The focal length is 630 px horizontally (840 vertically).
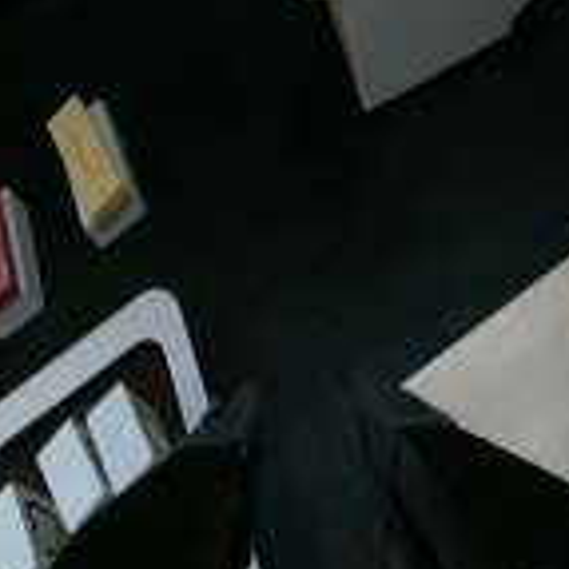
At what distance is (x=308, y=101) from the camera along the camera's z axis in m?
0.387

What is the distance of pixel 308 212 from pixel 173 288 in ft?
0.279

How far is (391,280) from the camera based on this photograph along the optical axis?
32.4cm

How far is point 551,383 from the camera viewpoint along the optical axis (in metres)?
0.183

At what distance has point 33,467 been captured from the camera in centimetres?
31.6

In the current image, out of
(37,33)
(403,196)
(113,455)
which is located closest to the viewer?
(113,455)

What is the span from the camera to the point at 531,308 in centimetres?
19.3

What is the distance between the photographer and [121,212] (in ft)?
1.255

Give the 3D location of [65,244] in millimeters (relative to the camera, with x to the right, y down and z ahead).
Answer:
(-141, -19, 405)

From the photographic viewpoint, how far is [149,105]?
42.9 centimetres

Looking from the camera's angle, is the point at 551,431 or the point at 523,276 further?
the point at 523,276

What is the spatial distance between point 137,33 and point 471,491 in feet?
1.395

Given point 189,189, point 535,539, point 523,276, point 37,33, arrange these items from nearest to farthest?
point 535,539, point 523,276, point 189,189, point 37,33

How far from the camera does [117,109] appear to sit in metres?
0.438

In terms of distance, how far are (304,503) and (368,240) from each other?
0.363ft

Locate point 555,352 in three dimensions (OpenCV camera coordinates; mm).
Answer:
(81, 15, 186)

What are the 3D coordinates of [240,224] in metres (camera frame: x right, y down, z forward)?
(-0.025, -0.026, 0.367)

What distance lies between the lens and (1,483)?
0.318 meters

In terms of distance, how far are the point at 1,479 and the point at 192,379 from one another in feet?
0.364

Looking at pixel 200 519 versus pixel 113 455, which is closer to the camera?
pixel 200 519

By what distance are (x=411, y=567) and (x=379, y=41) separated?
0.260 m

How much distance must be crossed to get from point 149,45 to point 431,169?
0.223m

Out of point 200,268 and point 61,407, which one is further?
point 200,268
